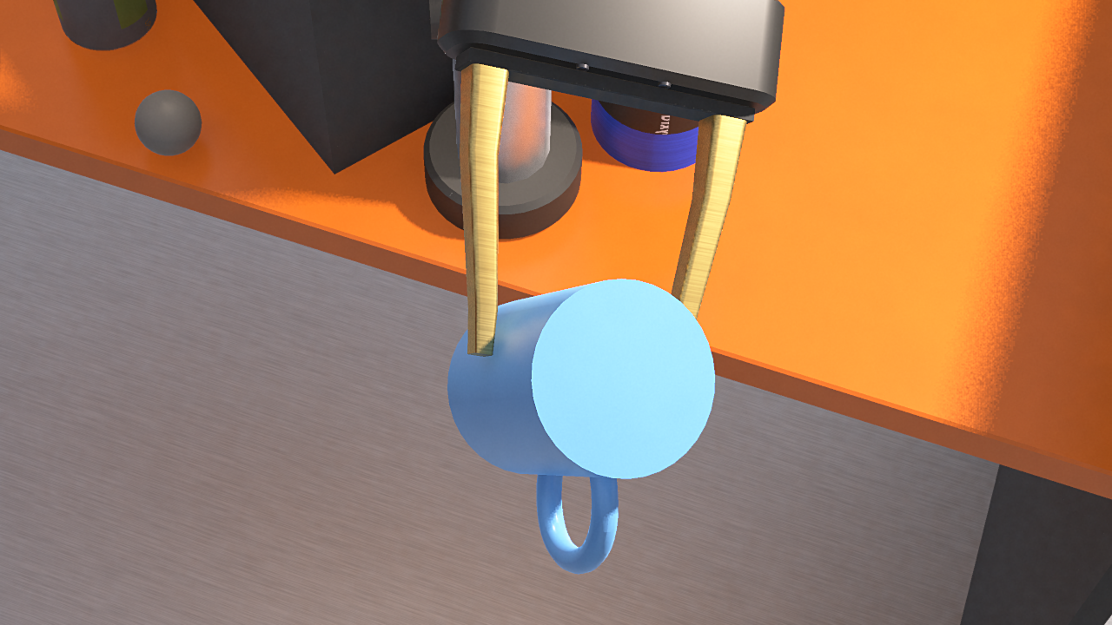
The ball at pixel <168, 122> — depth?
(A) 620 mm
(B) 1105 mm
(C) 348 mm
B

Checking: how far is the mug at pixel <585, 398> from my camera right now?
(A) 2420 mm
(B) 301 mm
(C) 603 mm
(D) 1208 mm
C

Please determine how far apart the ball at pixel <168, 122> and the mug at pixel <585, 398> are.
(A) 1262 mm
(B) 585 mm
B

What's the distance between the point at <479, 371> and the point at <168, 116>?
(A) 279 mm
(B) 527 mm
B

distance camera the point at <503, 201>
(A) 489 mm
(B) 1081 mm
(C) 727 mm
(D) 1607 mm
B

